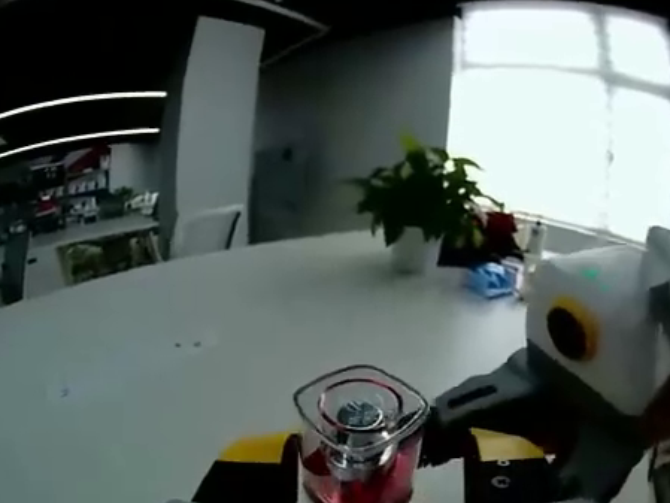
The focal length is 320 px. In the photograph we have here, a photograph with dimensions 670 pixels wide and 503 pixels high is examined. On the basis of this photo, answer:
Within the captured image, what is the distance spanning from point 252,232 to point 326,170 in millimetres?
1270

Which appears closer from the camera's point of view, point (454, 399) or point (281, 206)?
point (454, 399)

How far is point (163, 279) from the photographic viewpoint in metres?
0.738

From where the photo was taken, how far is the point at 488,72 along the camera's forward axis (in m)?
1.858

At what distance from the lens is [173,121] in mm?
2280

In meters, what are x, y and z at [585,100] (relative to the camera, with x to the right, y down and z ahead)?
(1.577, -1.096, 1.415)

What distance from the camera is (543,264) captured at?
114 mm

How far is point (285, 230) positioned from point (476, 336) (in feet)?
9.804

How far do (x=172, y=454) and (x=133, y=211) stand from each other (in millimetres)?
4700

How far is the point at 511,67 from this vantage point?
5.689 feet

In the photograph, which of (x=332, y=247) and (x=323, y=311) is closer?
(x=323, y=311)

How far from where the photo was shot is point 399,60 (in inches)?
90.44

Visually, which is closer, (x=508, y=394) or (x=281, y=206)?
(x=508, y=394)

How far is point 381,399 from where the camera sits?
10.0cm

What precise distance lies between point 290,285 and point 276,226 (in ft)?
9.064

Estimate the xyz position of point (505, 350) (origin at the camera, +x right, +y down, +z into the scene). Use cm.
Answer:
(27.1, 15.2, 43.4)

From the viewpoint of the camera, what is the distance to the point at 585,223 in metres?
1.566
